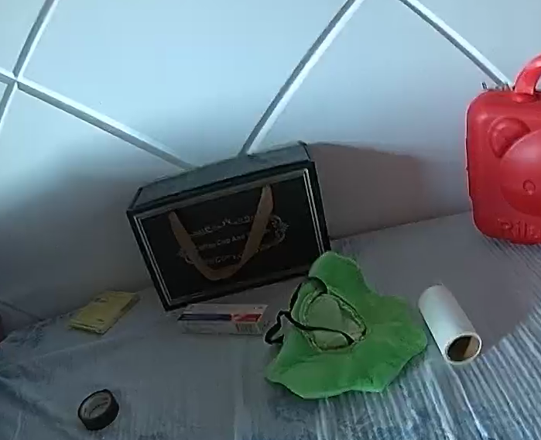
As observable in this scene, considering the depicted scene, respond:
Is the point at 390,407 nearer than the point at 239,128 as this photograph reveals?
Yes

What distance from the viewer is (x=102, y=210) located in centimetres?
80.7

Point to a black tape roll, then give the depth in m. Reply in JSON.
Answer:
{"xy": [98, 409], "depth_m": 0.549}

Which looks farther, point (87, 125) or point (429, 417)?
point (87, 125)

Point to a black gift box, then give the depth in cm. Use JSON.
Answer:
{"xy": [230, 223], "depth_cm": 68.8}

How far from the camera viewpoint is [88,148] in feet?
2.512

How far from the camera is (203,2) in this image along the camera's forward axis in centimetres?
69.2

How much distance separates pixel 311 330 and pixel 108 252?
1.518 ft

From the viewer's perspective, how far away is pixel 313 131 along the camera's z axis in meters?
0.782

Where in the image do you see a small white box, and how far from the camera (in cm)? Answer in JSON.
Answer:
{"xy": [224, 320], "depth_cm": 64.6}

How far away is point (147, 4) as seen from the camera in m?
0.685

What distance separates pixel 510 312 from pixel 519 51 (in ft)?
1.598

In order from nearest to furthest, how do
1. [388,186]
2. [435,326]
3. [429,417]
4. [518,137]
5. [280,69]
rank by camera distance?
1. [429,417]
2. [435,326]
3. [518,137]
4. [280,69]
5. [388,186]

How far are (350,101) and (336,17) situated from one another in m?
0.146

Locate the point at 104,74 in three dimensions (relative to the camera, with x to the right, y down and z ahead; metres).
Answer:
(-0.273, -0.246, 0.723)

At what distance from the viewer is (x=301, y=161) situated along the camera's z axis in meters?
0.676

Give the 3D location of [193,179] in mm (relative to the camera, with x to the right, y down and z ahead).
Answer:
(-120, -65, 733)

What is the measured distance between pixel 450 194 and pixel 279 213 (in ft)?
1.129

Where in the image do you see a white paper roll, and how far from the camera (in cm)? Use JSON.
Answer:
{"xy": [450, 324], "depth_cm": 49.0}

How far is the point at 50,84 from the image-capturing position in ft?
2.353

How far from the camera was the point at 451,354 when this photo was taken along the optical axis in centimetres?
49.5
